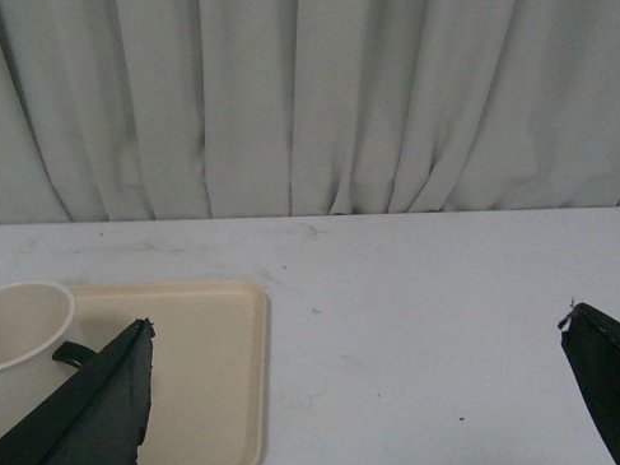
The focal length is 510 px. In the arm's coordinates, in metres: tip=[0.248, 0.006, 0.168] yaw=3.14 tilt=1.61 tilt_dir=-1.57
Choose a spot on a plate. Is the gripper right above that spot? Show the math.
Plate: pixel (209, 408)
Spot straight below the gripper: below the picture
Gap right in the picture ≈ -0.084 m
Gap up in the picture ≈ 0.199 m
Picture right, in the arm's axes = (cos(yaw), sin(yaw)) = (cos(3.14), sin(3.14)) = (-1.000, 0.002)
Picture up, in the arm's axes = (-sin(yaw), cos(yaw)) = (-0.002, -1.000)
Move = gap right × picture right + gap up × picture up = -0.084 × (-1.000, 0.002) + 0.199 × (-0.002, -1.000) = (0.084, -0.199) m
New position = tip + move = (0.248, 0.006) + (0.084, -0.199) = (0.332, -0.193) m
Distance to move = √(0.084² + (-0.199)²) = 0.216 m
Lined up (within 0.02 m)? 0.216 ≥ 0.02, so no
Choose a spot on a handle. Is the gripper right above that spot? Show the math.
Handle: pixel (69, 350)
Spot straight below the gripper: below the picture
Gap right in the picture ≈ -0.167 m
Gap up in the picture ≈ 0.178 m
Picture right, in the arm's axes = (cos(yaw), sin(yaw)) = (cos(3.14), sin(3.14)) = (-1.000, 0.002)
Picture up, in the arm's axes = (-sin(yaw), cos(yaw)) = (-0.002, -1.000)
Move = gap right × picture right + gap up × picture up = -0.167 × (-1.000, 0.002) + 0.178 × (-0.002, -1.000) = (0.167, -0.178) m
New position = tip + move = (0.248, 0.006) + (0.167, -0.178) = (0.415, -0.172) m
Distance to move = √(0.167² + (-0.178)²) = 0.244 m
Lined up (within 0.02 m)? 0.244 ≥ 0.02, so no
